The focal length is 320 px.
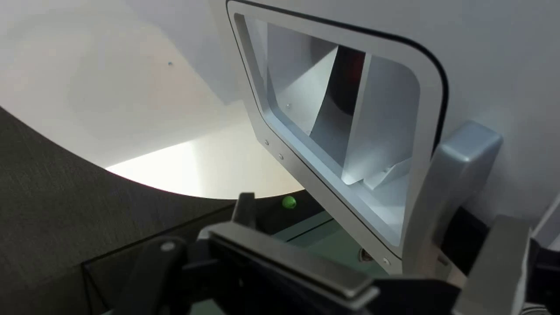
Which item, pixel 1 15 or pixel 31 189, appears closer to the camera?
pixel 1 15

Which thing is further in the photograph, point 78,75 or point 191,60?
point 191,60

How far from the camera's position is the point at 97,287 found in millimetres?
1483

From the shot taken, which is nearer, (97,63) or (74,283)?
(97,63)

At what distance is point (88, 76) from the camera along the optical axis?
32.8 cm

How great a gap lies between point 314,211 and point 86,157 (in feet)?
5.925

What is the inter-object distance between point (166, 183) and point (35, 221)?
1004mm

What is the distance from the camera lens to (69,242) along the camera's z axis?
1273 millimetres

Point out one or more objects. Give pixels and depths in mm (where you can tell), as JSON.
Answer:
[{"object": "oven door", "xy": [503, 75]}, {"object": "handle", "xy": [437, 201], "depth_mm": 127}]

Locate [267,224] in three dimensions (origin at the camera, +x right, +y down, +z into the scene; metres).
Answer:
(-0.086, 0.396, 1.937)

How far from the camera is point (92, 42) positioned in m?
0.314

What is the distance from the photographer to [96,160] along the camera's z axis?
0.385m

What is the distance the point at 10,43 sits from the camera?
276mm

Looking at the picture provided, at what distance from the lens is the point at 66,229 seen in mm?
1232

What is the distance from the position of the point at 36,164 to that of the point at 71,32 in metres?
0.953

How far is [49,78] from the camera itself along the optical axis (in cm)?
31.0

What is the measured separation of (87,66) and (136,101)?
62mm

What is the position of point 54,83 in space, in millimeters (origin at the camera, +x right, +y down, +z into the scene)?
(-222, -74, 314)
